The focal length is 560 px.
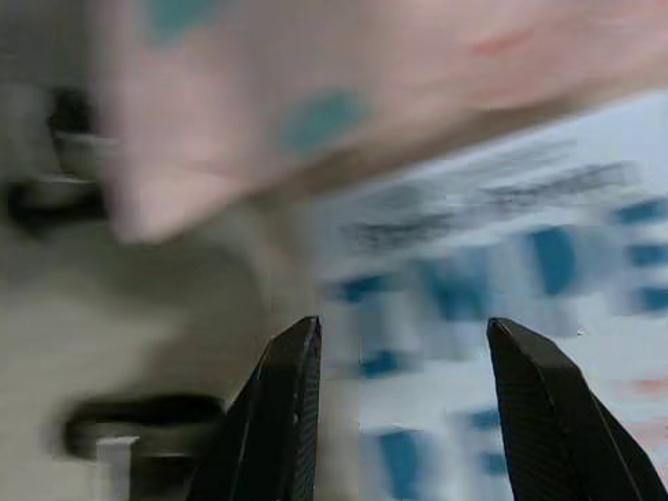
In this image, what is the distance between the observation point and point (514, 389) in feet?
0.310

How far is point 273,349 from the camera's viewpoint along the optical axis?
0.314 feet

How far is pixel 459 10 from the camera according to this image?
17.3 centimetres

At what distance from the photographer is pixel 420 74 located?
184 millimetres

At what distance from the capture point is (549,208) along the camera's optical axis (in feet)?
0.644

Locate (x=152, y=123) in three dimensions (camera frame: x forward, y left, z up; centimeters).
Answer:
(18.5, 5.9, 4.1)

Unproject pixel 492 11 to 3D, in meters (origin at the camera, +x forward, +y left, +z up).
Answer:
(0.175, -0.050, 0.076)

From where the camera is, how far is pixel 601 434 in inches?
2.91

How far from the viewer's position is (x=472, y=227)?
20.0 cm

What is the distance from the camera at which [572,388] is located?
8.1 cm

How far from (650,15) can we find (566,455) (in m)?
0.177

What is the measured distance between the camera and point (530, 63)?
19.1 centimetres

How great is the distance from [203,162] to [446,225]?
0.088 meters

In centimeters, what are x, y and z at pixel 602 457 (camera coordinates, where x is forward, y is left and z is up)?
(7.1, -3.5, -2.7)

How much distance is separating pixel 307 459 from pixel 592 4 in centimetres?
17.3
